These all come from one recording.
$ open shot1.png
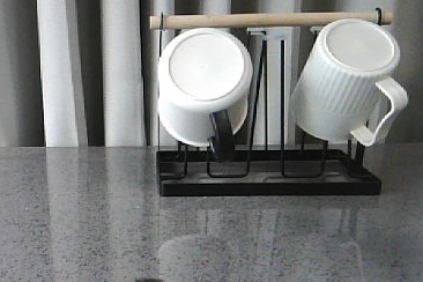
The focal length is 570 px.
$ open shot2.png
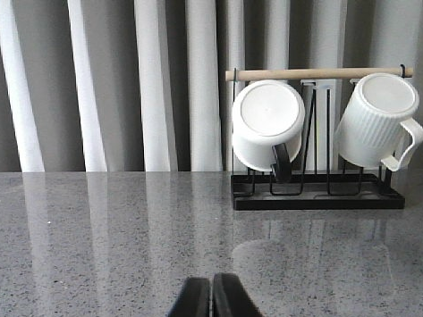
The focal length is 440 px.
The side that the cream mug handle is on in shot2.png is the right.
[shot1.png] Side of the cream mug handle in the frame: right.
